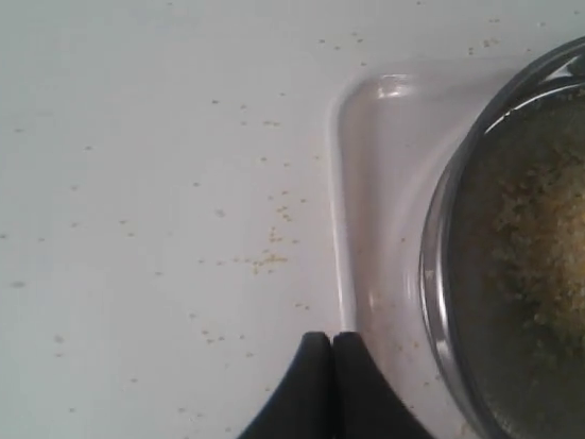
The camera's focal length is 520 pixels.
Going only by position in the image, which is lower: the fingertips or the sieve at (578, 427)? The sieve at (578, 427).
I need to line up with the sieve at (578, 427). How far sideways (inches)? 4.5 inches to the right.
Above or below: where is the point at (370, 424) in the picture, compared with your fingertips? Below.
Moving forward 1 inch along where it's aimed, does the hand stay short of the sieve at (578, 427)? Yes.
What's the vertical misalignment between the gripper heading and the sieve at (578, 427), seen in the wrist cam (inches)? 3.7 inches down.
